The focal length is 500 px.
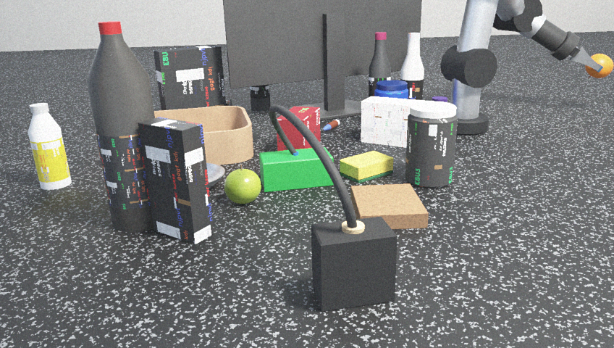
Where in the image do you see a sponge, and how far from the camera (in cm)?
[366,167], 93.8 cm

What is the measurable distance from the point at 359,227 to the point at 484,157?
0.595 m

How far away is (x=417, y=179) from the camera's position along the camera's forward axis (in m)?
0.903

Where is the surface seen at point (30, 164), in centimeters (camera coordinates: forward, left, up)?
(110.3, 61.3, 2.2)

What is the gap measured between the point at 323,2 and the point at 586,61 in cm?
71.3

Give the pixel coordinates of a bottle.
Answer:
(120,128)

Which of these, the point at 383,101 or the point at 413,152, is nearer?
the point at 413,152

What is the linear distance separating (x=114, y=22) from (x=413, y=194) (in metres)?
0.523

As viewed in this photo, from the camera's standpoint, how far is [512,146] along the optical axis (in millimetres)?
1121

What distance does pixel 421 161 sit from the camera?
0.887 meters

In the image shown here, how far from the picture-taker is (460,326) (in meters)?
0.539

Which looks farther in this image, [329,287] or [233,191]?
[233,191]

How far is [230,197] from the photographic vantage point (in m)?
0.846

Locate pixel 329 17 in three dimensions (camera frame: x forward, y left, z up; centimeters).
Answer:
(135.9, -6.0, 42.9)

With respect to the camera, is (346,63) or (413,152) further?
(346,63)

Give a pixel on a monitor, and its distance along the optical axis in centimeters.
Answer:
(315, 43), 139.5 centimeters

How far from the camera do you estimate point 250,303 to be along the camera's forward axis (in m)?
0.590

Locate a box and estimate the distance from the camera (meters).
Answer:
(177,177), 0.706 meters

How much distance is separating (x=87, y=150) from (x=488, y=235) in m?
0.924

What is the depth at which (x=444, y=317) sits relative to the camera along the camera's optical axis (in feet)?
1.818

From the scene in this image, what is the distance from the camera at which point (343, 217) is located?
0.804m
